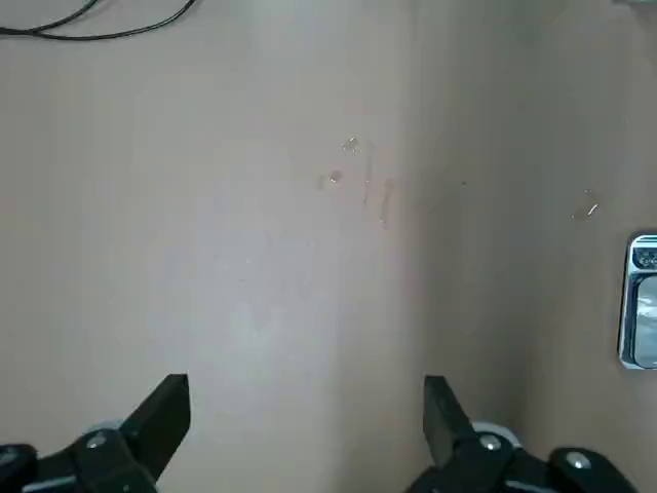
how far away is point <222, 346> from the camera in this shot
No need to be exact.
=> Seen from the camera, point <222, 346> lies at a depth of 638 millimetres.
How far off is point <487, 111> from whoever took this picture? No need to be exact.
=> In camera coordinates, point <487, 111> has a depth of 581 millimetres.
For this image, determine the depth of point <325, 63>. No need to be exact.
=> Measured from the camera, point <325, 63> is 581 millimetres away.
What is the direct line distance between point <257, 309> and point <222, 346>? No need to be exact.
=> distance from point <257, 309> to point <222, 346> is roughly 84 millimetres
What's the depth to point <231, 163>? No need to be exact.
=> The picture puts point <231, 163> at a depth of 603 millimetres.
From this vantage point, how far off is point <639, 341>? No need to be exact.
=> Point <639, 341> lies at roughly 589 millimetres from the camera.
